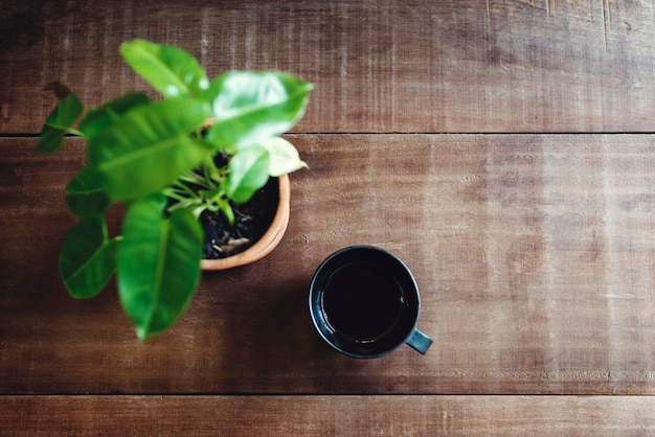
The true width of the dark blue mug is 8.7 cm.
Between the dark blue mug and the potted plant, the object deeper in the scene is the dark blue mug.
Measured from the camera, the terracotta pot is 73.8 cm away.
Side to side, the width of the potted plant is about 16.9 cm.
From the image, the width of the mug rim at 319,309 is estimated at 8.6 cm.
